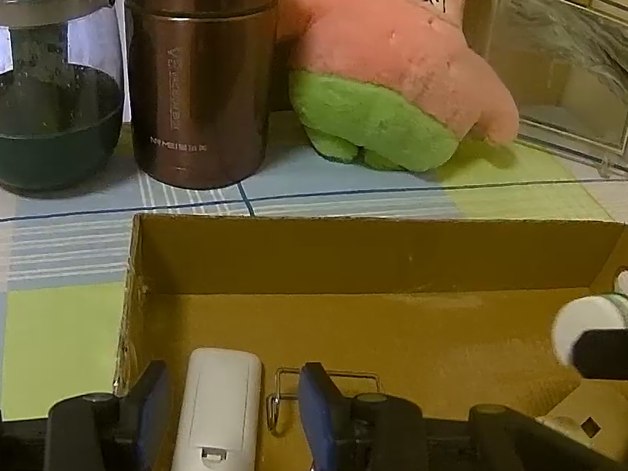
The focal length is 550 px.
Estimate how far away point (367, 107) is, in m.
0.394
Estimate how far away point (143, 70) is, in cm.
36.9
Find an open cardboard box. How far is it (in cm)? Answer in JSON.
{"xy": [369, 252], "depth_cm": 31.5}
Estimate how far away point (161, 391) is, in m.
0.133
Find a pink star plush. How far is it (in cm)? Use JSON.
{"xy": [407, 40], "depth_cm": 36.8}
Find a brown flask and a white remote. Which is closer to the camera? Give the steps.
Brown flask: pixel (201, 54), depth ≈ 35.3 cm
White remote: pixel (217, 442), depth ≈ 23.9 cm
Depths: 23.9 < 35.3
Closer: white remote
